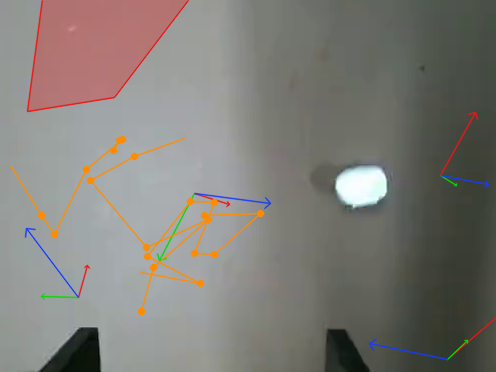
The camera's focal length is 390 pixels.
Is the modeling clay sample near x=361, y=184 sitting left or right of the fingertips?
right

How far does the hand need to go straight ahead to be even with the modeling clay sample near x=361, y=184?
23.3 cm

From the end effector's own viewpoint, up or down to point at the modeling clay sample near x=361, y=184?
up

